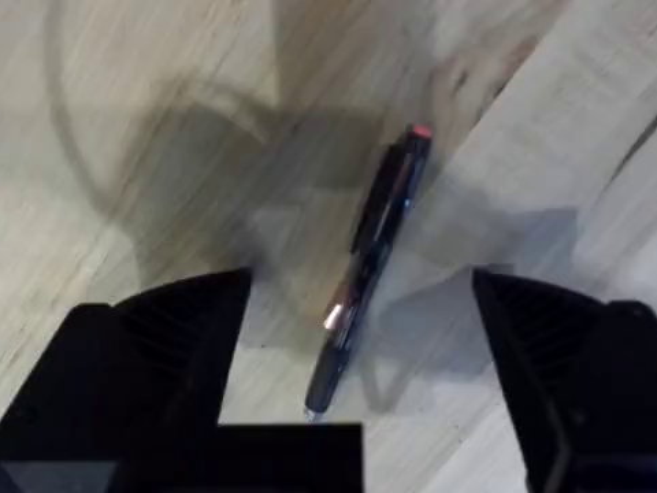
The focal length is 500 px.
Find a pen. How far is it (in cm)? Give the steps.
Pixel: (366, 267)
Endpoints: (309, 413), (417, 126)
Size in pixels = sqrt((417 - 309)^2 + (413 - 126)^2) = 307 px
True size ≈ 13.2 cm
Depth = focal length * true size / size in pixels = 500 * 13.2 / 307 = 21.5 cm
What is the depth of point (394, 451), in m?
0.241
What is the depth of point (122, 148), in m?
0.189
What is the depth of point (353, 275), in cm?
20.6
